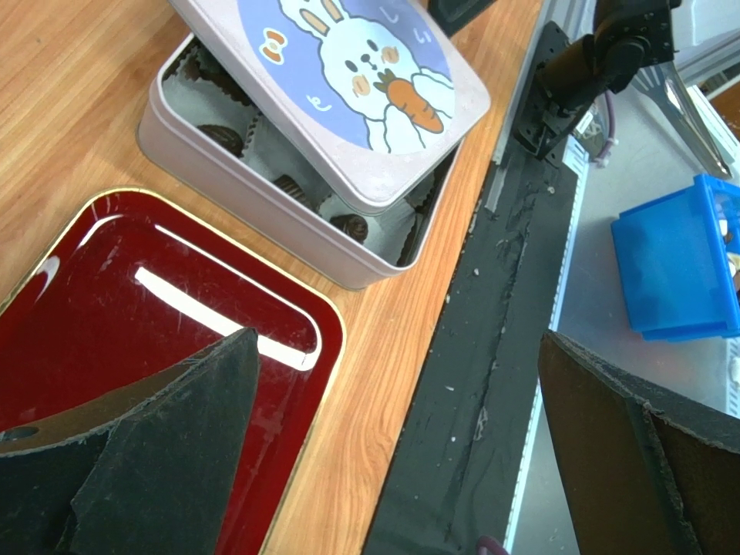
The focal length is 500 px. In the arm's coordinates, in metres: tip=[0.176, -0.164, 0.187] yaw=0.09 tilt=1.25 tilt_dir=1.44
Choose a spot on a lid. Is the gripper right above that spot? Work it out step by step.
Lid: at (354, 74)
Going straight down, the gripper lands at: (229, 390)
Error right in the picture ≈ 0.035 m
Error up in the picture ≈ 0.192 m
Picture right, in the arm's axes = (cos(yaw), sin(yaw)) = (cos(0.09), sin(0.09)) = (0.996, 0.090)
Picture up, in the arm's axes = (-sin(yaw), cos(yaw)) = (-0.090, 0.996)
Move = error right * picture right + error up * picture up = 0.035 * (0.996, 0.090) + 0.192 * (-0.090, 0.996) = (0.018, 0.194) m
Goal = tip + move = (0.176, -0.164) + (0.018, 0.194) = (0.194, 0.030) m
Distance to move = sqrt(0.018^2 + 0.194^2) = 0.195 m
Lined up (within 0.02 m)? 0.195 >= 0.02, so no
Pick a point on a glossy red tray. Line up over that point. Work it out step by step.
Glossy red tray: at (145, 286)
Going straight down, the gripper lands at: (229, 390)
Error right in the picture ≈ -0.053 m
Error up in the picture ≈ 0.053 m
Picture right, in the arm's axes = (cos(yaw), sin(yaw)) = (cos(0.09), sin(0.09)) = (0.996, 0.090)
Picture up, in the arm's axes = (-sin(yaw), cos(yaw)) = (-0.090, 0.996)
Move = error right * picture right + error up * picture up = -0.053 * (0.996, 0.090) + 0.053 * (-0.090, 0.996) = (-0.058, 0.048) m
Goal = tip + move = (0.176, -0.164) + (-0.058, 0.048) = (0.118, -0.116) m
Distance to move = sqrt((-0.058)^2 + 0.048^2) = 0.075 m
Already lined up (within 0.02 m)? 0.075 >= 0.02, so no
